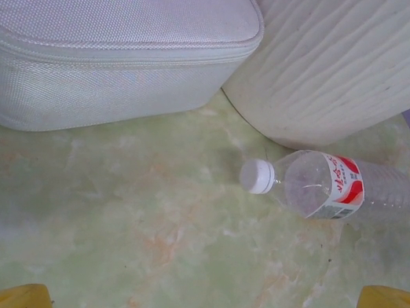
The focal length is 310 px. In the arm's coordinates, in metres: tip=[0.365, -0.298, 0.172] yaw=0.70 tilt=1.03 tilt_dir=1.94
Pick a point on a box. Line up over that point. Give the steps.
Box: pixel (105, 59)
Going straight down, the gripper lands at: (101, 306)
Error right in the image ≈ -0.036 m
Error up in the image ≈ 0.133 m
Image right, in the arm's axes = (cos(yaw), sin(yaw)) = (cos(0.70), sin(0.70)) = (0.765, 0.644)
Image up, in the arm's axes = (-sin(yaw), cos(yaw)) = (-0.644, 0.765)
Move = error right × image right + error up × image up = -0.036 × (0.765, 0.644) + 0.133 × (-0.644, 0.765) = (-0.113, 0.079) m
Goal = tip + move = (0.365, -0.298) + (-0.113, 0.079) = (0.252, -0.219) m
Length of the move = √((-0.113)² + 0.079²) = 0.138 m
Lined up already (within 0.02 m)? 0.138 ≥ 0.02, so no
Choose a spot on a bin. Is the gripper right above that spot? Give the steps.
Bin: pixel (341, 67)
Going straight down, the gripper lands at: (101, 306)
Error right in the image ≈ 0.143 m
Error up in the image ≈ 0.184 m
Image right, in the arm's axes = (cos(yaw), sin(yaw)) = (cos(0.70), sin(0.70)) = (0.765, 0.644)
Image up, in the arm's axes = (-sin(yaw), cos(yaw)) = (-0.644, 0.765)
Move = error right × image right + error up × image up = 0.143 × (0.765, 0.644) + 0.184 × (-0.644, 0.765) = (-0.009, 0.233) m
Goal = tip + move = (0.365, -0.298) + (-0.009, 0.233) = (0.356, -0.065) m
Length of the move = √((-0.009)² + 0.233²) = 0.233 m
Lined up (within 0.02 m)? 0.233 ≥ 0.02, so no
